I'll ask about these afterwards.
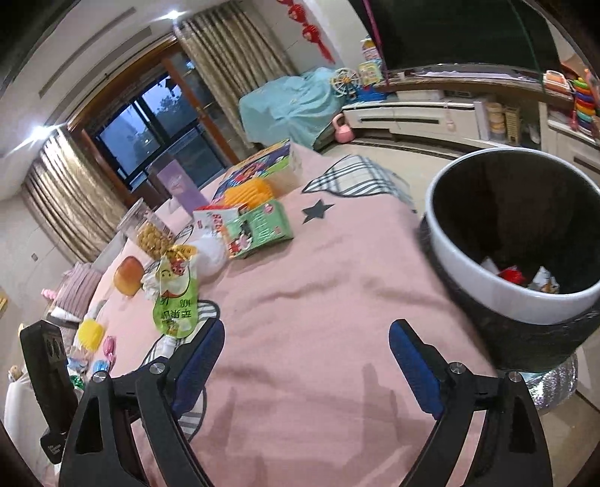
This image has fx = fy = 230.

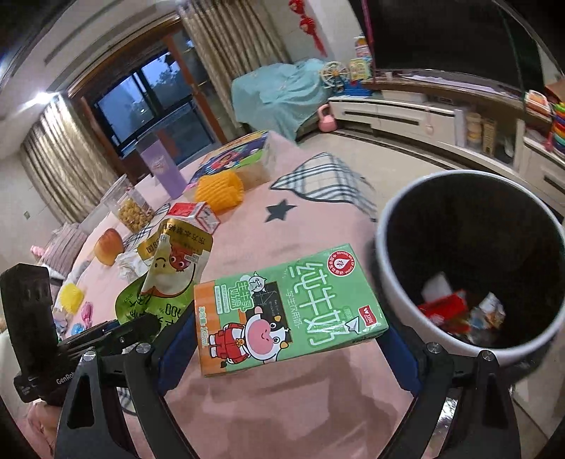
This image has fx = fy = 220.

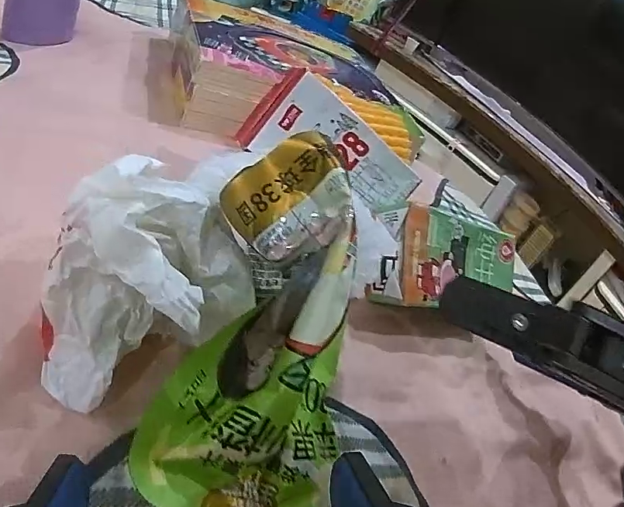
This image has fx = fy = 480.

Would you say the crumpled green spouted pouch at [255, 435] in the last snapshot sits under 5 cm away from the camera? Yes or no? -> No
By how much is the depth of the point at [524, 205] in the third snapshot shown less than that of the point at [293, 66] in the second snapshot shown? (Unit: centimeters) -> 33.6
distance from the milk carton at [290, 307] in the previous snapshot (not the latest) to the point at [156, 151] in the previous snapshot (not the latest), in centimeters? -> 54.4
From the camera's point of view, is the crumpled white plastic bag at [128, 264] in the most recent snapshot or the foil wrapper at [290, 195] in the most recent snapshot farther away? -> foil wrapper
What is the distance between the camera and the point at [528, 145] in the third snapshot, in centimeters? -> 130.2
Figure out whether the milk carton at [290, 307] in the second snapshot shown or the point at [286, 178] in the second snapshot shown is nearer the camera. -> milk carton at [290, 307] in the second snapshot shown
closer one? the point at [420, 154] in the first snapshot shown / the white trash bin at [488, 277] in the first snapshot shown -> white trash bin at [488, 277] in the first snapshot shown
